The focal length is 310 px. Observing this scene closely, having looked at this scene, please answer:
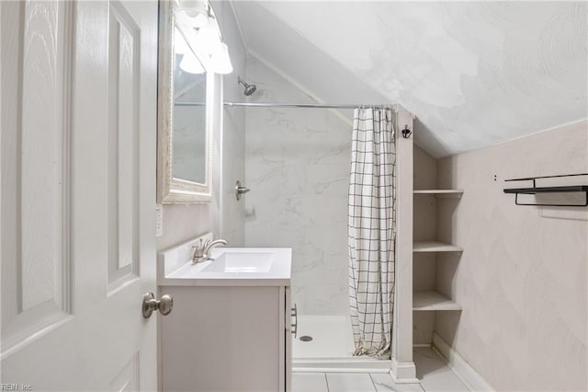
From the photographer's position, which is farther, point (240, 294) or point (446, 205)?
point (446, 205)

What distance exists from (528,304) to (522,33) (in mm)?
1193

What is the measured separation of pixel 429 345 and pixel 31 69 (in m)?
2.91

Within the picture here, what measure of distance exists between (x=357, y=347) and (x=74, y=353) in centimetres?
208

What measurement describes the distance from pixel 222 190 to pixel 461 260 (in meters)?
1.73

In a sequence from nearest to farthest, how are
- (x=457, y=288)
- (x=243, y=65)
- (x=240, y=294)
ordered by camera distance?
(x=240, y=294)
(x=457, y=288)
(x=243, y=65)

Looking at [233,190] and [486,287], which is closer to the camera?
[486,287]

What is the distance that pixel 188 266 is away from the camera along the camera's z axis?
51.3 inches

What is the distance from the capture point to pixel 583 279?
45.9 inches

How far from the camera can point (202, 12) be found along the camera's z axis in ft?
4.30

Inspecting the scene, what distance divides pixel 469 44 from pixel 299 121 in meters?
1.77

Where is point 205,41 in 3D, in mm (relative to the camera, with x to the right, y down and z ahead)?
(-434, -754, 1506)

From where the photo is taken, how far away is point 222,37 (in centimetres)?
205

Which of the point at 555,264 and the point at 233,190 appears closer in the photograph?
the point at 555,264

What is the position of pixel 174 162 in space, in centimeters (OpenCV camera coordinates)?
(-50, -14, 128)

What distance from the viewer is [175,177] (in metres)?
1.28

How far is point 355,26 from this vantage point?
1592 mm

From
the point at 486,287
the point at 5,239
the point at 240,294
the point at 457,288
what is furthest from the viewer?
the point at 457,288

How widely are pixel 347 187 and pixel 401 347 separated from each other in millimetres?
1380

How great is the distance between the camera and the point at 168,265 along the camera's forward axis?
1.15m

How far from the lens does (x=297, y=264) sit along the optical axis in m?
2.87

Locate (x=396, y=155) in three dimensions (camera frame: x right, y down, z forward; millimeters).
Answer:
(683, -273, 2051)

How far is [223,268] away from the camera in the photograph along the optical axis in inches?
62.1
